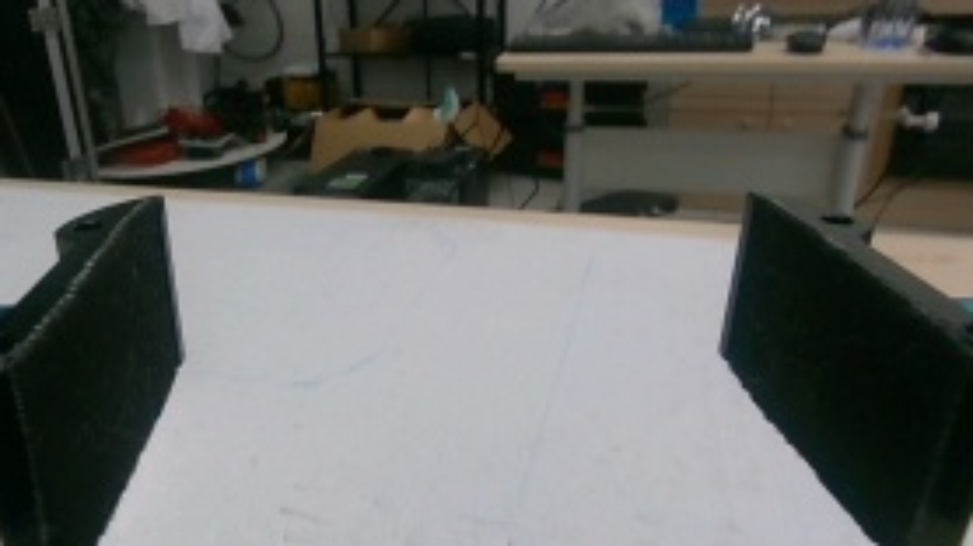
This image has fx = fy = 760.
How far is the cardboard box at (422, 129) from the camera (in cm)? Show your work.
True size ≈ 63.9 cm
Edges: (317, 138), (499, 123)
Size in the image = √((499 − 317)² + (138 − 123)²) = 183 px
Distance = focal length × true size ÷ size in the image = 760 × 63.9 ÷ 183 = 265.4 cm
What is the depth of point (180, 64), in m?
3.167
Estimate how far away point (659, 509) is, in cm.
21.2
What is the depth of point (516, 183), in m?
2.662
